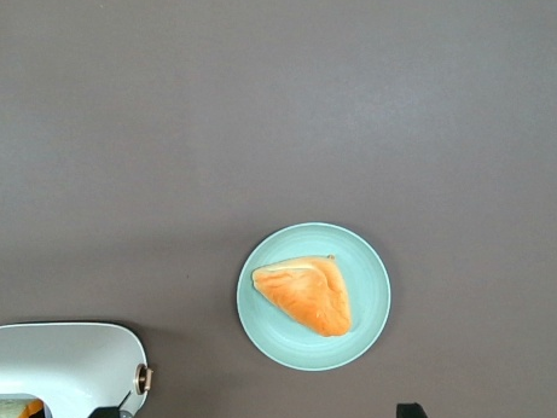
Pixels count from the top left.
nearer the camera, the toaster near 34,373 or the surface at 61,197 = the toaster near 34,373
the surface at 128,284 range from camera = 624 mm
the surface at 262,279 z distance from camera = 589 mm
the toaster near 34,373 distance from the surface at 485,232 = 560 mm
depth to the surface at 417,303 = 614 mm
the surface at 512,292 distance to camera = 609 mm
